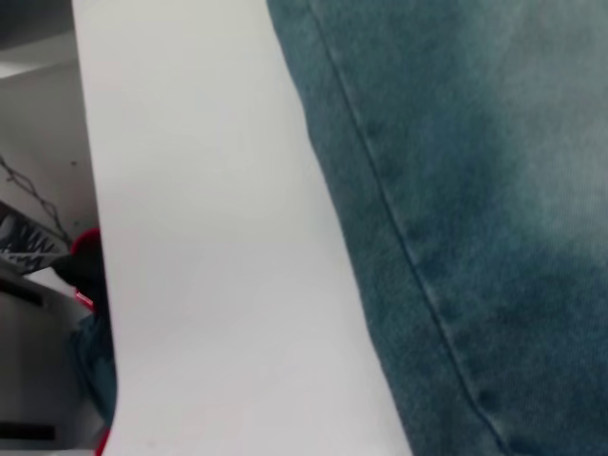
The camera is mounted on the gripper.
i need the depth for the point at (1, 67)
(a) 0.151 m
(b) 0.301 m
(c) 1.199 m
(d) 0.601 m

(d)

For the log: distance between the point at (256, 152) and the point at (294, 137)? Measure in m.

0.019 m.

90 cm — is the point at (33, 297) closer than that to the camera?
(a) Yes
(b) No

(a)

